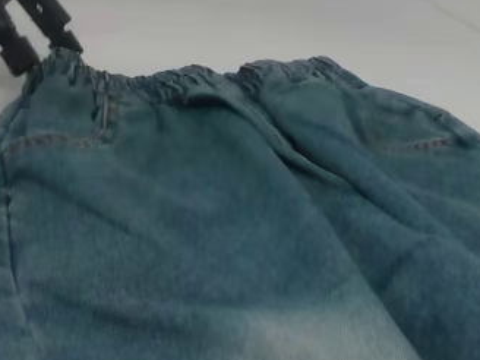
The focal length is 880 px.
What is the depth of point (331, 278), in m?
0.426
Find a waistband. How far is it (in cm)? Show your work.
Position in the image: (170, 85)
Endpoints: (31, 72), (365, 84)
Apparent span = sqrt((365 - 31)^2 + (84 - 72)^2) = 334 px
True span: about 23.5 cm
Distance = focal length * true span / apparent span = 880 * 23.5 / 334 = 61.9 cm
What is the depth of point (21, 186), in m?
0.475
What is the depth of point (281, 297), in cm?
41.2
